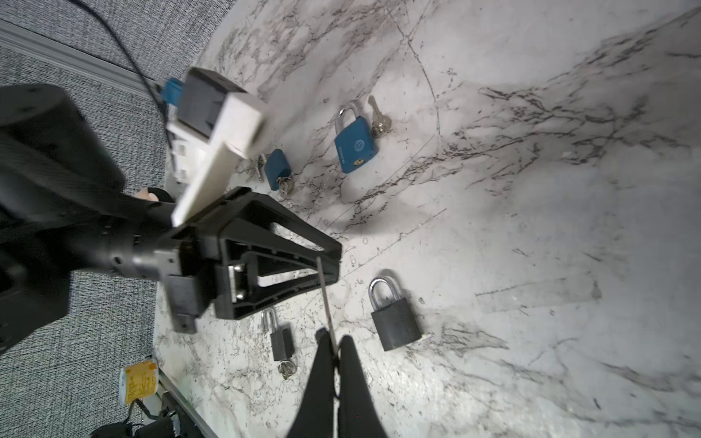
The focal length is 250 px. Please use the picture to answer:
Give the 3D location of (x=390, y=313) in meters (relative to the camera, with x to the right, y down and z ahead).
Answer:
(0.038, 0.074, 0.186)

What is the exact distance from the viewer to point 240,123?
0.139 m

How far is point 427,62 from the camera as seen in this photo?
0.195m

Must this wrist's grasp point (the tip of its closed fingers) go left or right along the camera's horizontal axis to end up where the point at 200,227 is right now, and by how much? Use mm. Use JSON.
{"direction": "left", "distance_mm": 83}

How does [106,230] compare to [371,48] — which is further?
[371,48]

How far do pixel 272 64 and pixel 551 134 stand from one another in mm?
344

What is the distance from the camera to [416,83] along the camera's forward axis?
20.0 cm

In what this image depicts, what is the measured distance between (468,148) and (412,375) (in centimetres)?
16.1

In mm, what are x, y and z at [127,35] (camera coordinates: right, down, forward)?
(-515, -396, 591)

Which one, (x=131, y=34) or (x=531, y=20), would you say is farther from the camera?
(x=131, y=34)

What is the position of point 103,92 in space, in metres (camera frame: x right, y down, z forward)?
(-0.662, -0.309, 0.684)

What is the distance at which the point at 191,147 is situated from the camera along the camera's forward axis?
0.495ft

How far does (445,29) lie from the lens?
18.8 centimetres

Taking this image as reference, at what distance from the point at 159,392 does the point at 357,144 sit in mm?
737

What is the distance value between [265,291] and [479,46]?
223mm

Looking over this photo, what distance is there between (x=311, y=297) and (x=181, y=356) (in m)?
0.425

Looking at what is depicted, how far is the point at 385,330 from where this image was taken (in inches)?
7.42

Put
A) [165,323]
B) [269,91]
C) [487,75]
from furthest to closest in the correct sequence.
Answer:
1. [165,323]
2. [269,91]
3. [487,75]

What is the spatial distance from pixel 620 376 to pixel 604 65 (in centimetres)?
14.7

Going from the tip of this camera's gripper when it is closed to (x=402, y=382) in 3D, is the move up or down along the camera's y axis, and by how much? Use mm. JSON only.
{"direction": "down", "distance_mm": 74}

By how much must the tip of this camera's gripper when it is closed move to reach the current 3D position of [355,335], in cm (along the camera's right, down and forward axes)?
(1.5, 5.5, 12.6)

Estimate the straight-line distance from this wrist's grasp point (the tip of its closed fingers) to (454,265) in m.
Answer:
0.112

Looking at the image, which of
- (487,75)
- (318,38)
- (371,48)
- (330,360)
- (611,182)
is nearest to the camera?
(330,360)

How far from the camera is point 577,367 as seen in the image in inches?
4.99

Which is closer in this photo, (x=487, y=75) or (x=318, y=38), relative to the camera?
(x=487, y=75)

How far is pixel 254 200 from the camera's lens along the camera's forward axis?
0.619 ft

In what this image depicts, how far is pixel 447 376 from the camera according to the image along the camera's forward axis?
0.167m
